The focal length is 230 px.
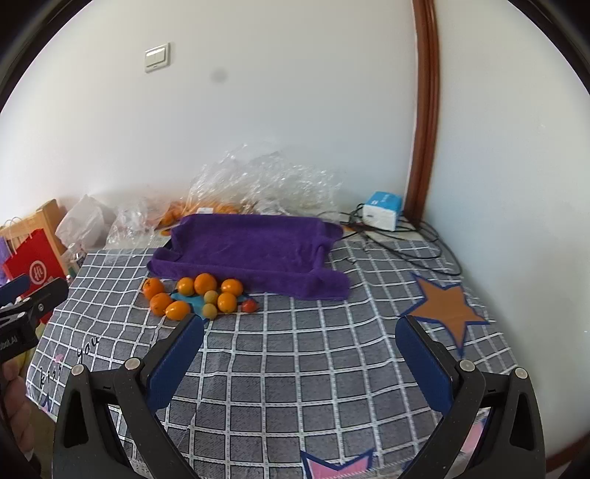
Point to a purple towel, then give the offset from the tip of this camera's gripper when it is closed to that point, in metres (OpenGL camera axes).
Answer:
(251, 251), offset (-0.102, 0.036, -0.337)

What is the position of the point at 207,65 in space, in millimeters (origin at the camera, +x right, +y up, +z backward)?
(-255, 514, -435)

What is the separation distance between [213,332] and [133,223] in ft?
1.351

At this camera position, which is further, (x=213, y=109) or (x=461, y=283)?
(x=213, y=109)

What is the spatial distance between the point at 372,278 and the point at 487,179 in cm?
35.7

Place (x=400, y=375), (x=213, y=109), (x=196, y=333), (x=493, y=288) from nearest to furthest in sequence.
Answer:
(x=196, y=333)
(x=400, y=375)
(x=493, y=288)
(x=213, y=109)

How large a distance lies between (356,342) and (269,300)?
15.4cm

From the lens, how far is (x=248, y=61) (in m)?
0.445

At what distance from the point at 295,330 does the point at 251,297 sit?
0.098 metres

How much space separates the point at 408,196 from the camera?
26.74 inches

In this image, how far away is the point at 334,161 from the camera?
62.6 cm

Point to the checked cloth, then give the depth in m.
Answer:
(313,350), 0.288 m

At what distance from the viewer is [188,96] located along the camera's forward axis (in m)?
0.479

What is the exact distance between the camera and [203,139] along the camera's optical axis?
21.95 inches

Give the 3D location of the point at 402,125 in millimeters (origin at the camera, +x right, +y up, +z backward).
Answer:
(313, 384, -568)

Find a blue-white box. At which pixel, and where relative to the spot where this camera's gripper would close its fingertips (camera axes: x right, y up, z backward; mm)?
[382,211], offset (206, 136, -411)

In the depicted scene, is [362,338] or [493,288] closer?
[362,338]

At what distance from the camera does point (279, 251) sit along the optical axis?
46.7 centimetres

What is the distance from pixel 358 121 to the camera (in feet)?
1.851

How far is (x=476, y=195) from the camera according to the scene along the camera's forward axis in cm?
40.7
